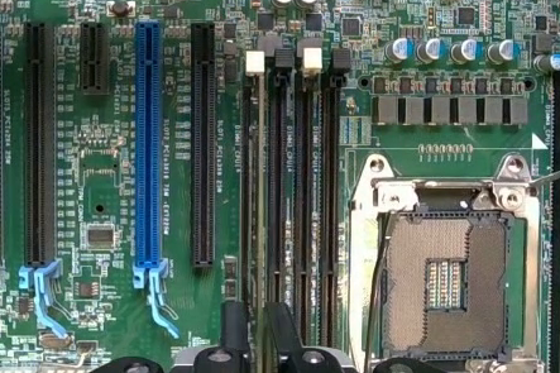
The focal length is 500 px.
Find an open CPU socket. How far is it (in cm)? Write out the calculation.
Position in the image: (444, 285)
Edges: (349, 262), (539, 262)
Size in the image = 539 - 349 = 190 px
True size ≈ 7.7 cm
Depth = focal length × true size / size in the image = 500 × 7.7 / 190 = 20.3 cm
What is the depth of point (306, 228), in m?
0.193
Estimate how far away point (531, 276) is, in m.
0.197
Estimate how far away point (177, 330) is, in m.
0.178
